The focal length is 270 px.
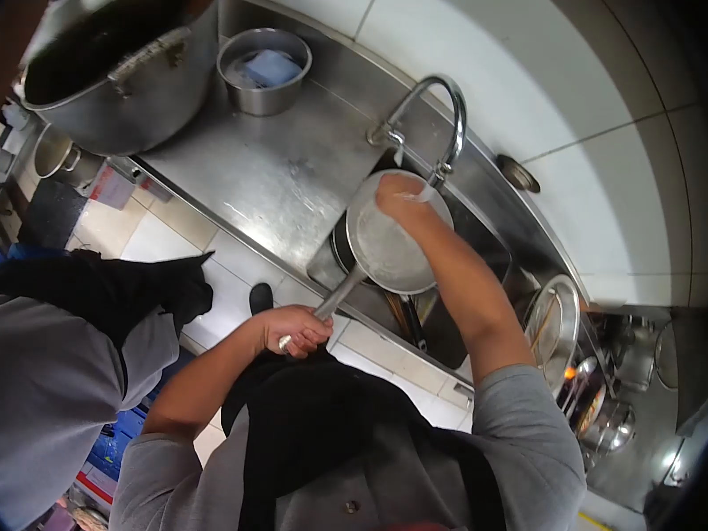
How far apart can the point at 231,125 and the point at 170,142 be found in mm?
134

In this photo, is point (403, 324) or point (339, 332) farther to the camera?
point (339, 332)

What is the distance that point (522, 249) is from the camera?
2.150ft

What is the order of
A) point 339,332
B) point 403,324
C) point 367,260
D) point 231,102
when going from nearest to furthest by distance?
point 231,102 → point 367,260 → point 403,324 → point 339,332

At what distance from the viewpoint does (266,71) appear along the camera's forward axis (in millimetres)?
420

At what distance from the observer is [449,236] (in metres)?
0.387

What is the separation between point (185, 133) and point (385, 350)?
1.394m

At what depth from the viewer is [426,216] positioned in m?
0.402

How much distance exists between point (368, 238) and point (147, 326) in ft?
1.703

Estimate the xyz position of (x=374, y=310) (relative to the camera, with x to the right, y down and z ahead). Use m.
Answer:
(0.064, 0.139, 0.826)

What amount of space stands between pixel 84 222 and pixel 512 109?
76.17 inches

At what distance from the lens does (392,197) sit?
437mm

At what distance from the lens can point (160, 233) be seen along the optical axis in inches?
41.74

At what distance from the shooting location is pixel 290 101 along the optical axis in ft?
1.619

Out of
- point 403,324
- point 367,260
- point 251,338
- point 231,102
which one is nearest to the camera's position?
point 251,338

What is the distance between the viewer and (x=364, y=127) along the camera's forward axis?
0.549 metres

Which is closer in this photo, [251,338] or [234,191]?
[251,338]

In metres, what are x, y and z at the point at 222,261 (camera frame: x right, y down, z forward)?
(-0.647, -0.019, 1.228)

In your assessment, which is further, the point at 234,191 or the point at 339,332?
the point at 339,332

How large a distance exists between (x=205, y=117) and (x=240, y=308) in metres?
0.977

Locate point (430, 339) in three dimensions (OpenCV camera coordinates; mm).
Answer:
(313, 298, 1042)

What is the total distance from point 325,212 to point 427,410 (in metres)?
1.387

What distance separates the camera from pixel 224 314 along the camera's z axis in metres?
1.187
